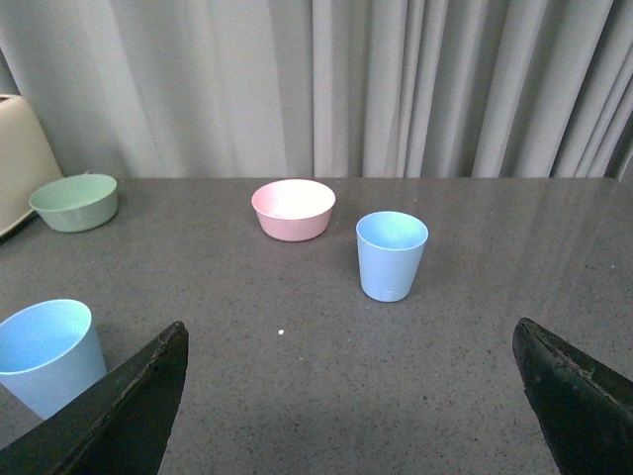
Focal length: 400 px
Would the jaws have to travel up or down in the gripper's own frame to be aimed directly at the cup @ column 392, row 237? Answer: down
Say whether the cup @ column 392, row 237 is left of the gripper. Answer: No
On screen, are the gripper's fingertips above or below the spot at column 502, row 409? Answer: Above
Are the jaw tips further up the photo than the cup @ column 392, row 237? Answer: No
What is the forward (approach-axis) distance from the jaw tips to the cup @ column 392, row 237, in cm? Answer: 33.7
